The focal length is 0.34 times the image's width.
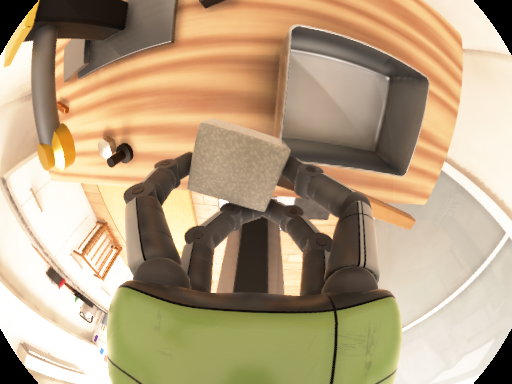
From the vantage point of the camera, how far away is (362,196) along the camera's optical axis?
0.077 metres

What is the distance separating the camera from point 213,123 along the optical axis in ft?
0.337

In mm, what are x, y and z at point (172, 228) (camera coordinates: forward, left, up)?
(1495, 787, -344)

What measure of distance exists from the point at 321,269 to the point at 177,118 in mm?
269

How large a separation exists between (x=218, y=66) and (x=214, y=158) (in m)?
0.177

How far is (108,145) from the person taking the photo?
0.781ft

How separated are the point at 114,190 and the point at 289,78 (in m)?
1.783

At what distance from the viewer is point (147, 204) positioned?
0.211ft

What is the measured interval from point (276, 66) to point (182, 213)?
140.0 cm

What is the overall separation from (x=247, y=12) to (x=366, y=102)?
21.7 centimetres

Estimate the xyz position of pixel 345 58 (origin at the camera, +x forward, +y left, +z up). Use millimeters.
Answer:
(167, -122, 182)

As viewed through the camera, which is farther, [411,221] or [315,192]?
[411,221]

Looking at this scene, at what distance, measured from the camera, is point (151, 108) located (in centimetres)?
22.5

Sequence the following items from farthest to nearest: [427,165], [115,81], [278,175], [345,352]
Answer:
[427,165] → [115,81] → [278,175] → [345,352]

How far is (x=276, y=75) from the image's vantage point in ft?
0.657

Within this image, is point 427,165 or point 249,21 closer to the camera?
point 249,21

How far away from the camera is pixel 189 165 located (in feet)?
0.375

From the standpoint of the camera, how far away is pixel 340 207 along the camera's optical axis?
81 mm

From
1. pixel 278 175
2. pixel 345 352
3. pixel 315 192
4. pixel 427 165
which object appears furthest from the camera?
pixel 427 165

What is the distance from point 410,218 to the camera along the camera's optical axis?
0.502ft

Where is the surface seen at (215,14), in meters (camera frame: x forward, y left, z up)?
(0.148, 0.056, 0.246)

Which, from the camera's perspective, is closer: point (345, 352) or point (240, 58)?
point (345, 352)

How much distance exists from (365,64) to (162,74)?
0.969 ft
